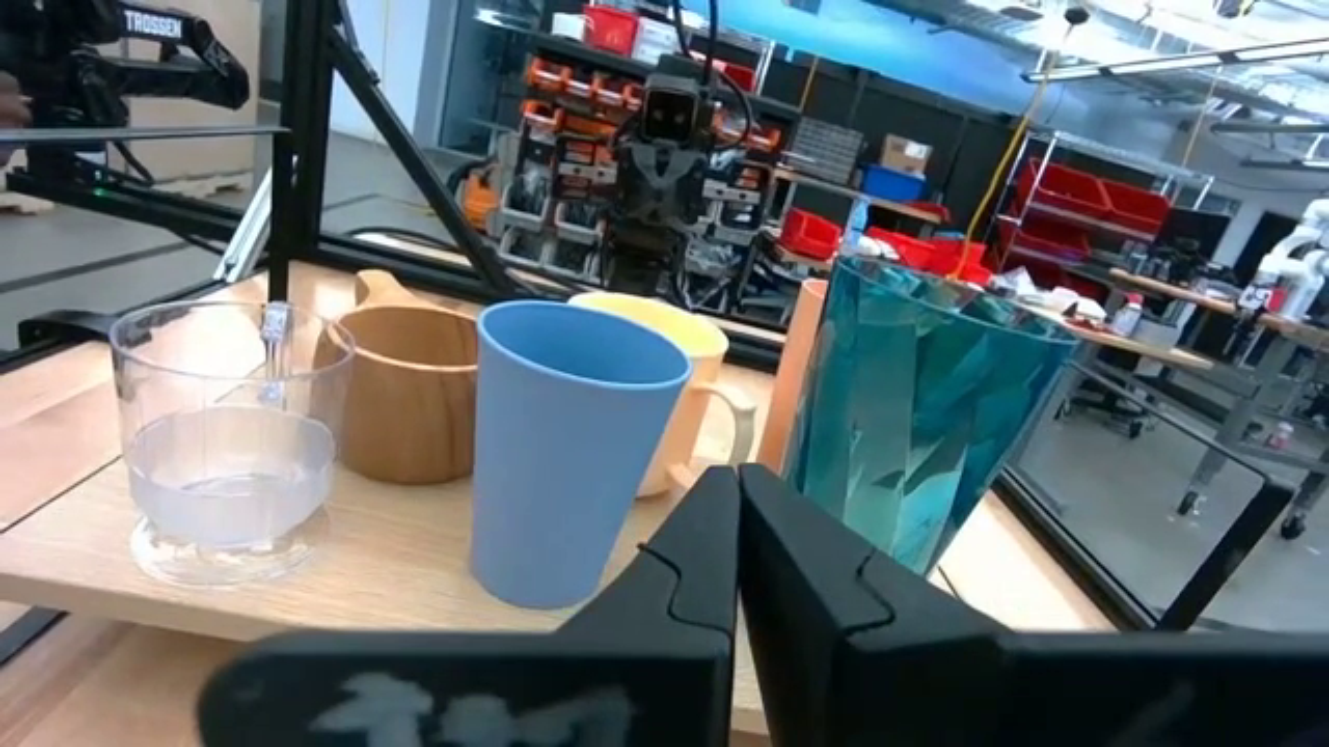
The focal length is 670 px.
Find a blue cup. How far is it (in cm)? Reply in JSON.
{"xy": [603, 395], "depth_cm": 22.1}
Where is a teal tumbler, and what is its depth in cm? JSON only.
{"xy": [935, 366], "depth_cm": 21.7}
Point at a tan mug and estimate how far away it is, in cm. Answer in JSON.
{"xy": [408, 426], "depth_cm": 30.3}
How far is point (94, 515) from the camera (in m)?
0.251
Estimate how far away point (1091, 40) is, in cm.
408.7
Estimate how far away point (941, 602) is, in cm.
6.2
